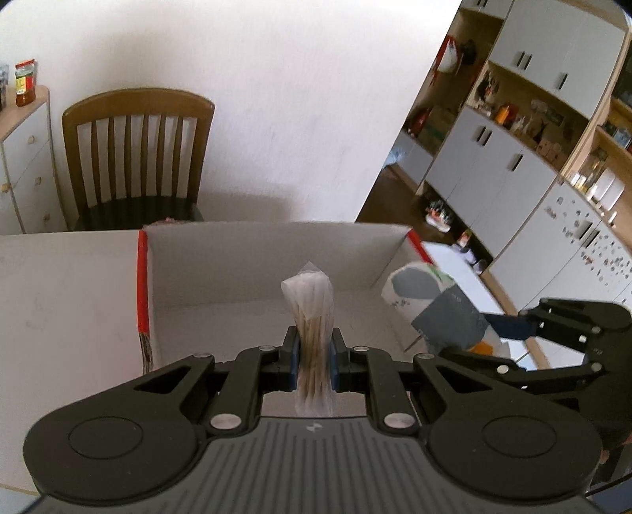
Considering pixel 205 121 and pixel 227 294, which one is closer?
pixel 227 294

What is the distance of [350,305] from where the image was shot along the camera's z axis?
369 mm

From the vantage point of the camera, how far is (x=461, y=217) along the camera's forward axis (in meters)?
2.161

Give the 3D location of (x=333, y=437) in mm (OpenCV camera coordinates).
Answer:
(4, 36, 54)

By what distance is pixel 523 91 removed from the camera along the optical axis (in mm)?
1669

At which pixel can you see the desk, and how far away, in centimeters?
(67, 301), 23.8 centimeters

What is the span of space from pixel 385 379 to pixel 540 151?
237.6 centimetres

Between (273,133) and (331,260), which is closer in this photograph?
(331,260)

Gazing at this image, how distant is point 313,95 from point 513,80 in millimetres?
2013

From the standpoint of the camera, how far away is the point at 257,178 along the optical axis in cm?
107.3

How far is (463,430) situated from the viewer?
51 mm

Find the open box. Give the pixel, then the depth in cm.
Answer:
[253,312], 31.6 cm

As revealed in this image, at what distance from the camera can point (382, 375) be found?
81 millimetres

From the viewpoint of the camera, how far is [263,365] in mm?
96

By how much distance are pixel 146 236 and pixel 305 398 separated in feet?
0.568

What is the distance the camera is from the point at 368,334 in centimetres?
34.7

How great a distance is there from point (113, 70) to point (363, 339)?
936mm

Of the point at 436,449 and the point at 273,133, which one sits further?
the point at 273,133

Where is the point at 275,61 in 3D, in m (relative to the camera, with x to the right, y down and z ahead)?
(-0.114, -0.615, 0.748)
